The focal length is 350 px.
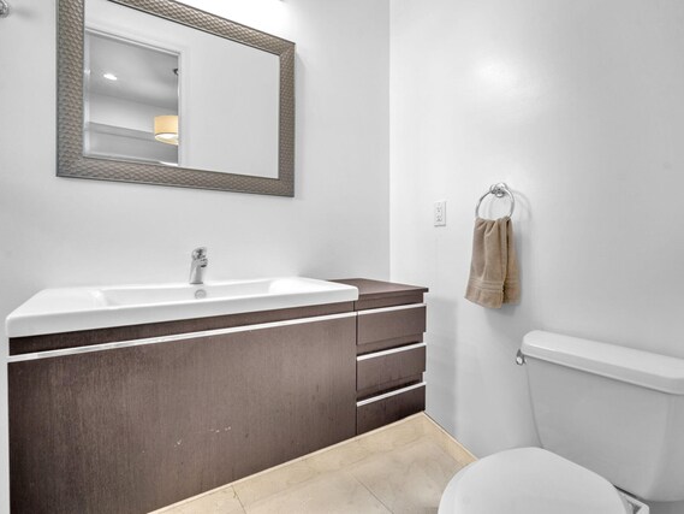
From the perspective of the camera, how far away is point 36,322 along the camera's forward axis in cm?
76

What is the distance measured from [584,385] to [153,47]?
5.85 feet

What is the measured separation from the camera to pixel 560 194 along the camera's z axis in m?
1.16

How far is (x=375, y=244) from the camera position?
6.22ft

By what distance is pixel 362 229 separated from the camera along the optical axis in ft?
6.04

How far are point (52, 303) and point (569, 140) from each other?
157 centimetres

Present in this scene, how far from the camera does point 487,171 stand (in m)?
1.40

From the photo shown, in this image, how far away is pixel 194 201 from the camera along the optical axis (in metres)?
1.38

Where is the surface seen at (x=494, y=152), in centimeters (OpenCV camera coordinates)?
(60, -41, 137)

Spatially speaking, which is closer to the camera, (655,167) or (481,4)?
(655,167)

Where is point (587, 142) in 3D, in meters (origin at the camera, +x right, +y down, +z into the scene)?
(0.77, -0.36, 1.09)

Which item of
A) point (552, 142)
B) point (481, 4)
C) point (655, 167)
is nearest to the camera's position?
point (655, 167)

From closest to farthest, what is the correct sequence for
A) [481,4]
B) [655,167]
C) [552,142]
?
[655,167]
[552,142]
[481,4]

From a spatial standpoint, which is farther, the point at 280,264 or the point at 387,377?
the point at 280,264

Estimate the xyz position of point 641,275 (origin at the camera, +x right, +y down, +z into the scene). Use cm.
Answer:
(85, 5, 98)

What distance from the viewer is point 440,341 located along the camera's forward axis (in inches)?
65.3

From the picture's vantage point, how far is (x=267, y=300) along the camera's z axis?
1.03 meters

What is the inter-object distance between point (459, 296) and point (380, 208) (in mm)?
652

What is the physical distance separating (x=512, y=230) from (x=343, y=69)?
115cm

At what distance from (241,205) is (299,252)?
337 millimetres

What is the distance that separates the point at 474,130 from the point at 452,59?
0.37 metres

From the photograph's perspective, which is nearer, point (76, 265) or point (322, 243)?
point (76, 265)

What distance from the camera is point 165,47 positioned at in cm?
132
